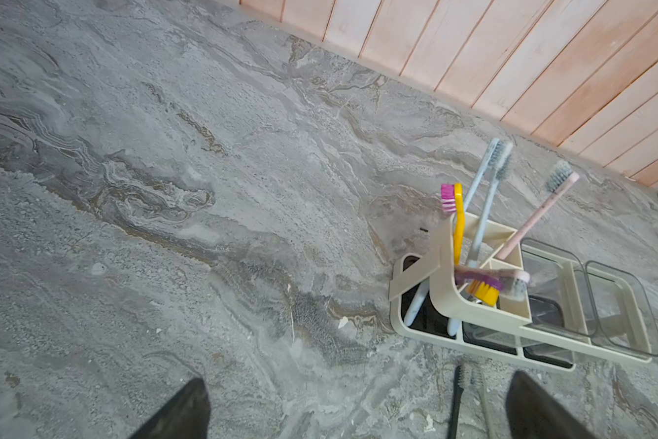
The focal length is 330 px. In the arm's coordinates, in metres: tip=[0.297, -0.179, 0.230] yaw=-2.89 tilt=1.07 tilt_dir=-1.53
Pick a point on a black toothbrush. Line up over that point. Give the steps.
Black toothbrush: pixel (463, 370)
Spot straight below the gripper: (262, 410)
Offset right in the image ≈ 0.197 m
Offset up in the image ≈ 0.035 m
Image right, in the arm's axes = (cos(yaw), sin(yaw)) = (cos(-2.89), sin(-2.89)) = (-0.969, -0.249)
Image up, in the arm's axes = (-sin(yaw), cos(yaw)) = (0.249, -0.969)
Move = offset right * image right + offset up * image up = 0.197 * (-0.969, -0.249) + 0.035 * (0.249, -0.969) = (-0.182, -0.083) m
Goal = tip + move = (0.297, -0.179) + (-0.182, -0.083) = (0.115, -0.262) m
Distance to move = sqrt((-0.182)^2 + (-0.083)^2) = 0.200 m
Lined up already (within 0.02 m)? 0.200 >= 0.02, so no
